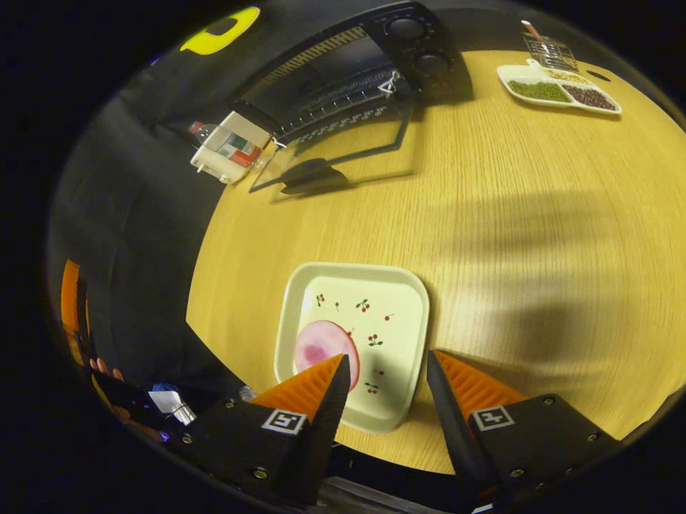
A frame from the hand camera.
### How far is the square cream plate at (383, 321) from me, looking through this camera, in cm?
16.7 centimetres

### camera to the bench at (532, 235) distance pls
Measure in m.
0.115 metres

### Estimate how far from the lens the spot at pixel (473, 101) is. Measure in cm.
17.8 centimetres

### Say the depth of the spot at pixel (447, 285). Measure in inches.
5.7 inches

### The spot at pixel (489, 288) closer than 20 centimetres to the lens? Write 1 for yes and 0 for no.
1

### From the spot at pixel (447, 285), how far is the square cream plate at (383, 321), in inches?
2.3 inches

